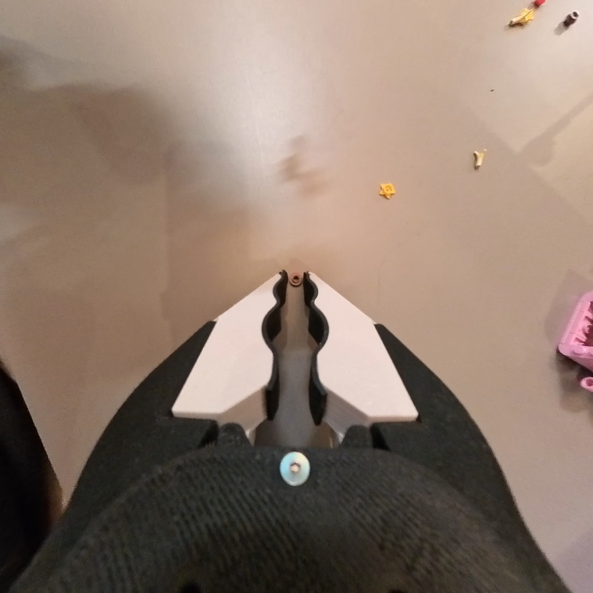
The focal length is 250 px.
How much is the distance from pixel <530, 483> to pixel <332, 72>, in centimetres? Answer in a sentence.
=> A straight line from pixel <530, 483> to pixel <332, 72> would be 29.9 centimetres long.
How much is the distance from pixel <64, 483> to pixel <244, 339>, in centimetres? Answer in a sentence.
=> A straight line from pixel <64, 483> to pixel <244, 339> would be 15.2 centimetres long.
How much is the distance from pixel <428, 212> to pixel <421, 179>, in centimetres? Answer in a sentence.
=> A straight line from pixel <428, 212> to pixel <421, 179> would be 2.3 centimetres long.
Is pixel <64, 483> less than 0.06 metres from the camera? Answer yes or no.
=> No
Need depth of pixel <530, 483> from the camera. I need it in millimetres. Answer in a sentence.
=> The camera sees pixel <530, 483> at a depth of 156 millimetres.
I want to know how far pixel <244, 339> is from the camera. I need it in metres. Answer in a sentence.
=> In camera coordinates, pixel <244, 339> has a depth of 0.086 metres.
